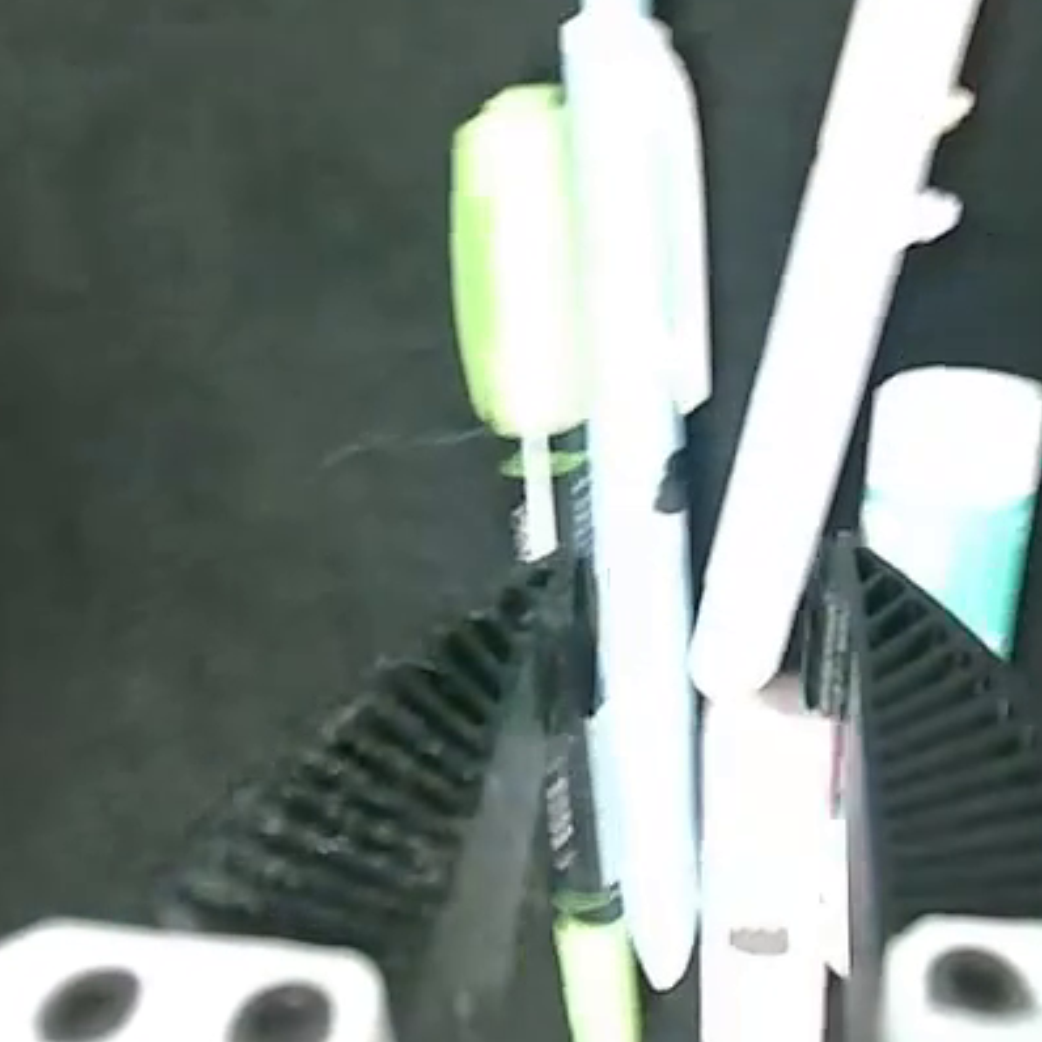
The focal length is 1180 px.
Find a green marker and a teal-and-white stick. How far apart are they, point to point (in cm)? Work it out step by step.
Green marker: at (509, 260), depth ~ 14.6 cm
Teal-and-white stick: at (956, 501), depth ~ 15.0 cm
Gap in the image plane ~ 6.4 cm
Depth gap = 15.0 - 14.6 = 0.4 cm
Total distance = sqrt(gap in the image plane**2 + depth gap**2) = sqrt(6.4**2 + 0.4**2) = 6.4 cm
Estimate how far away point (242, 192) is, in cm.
15.7
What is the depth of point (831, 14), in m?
0.148
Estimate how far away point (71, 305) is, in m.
0.162
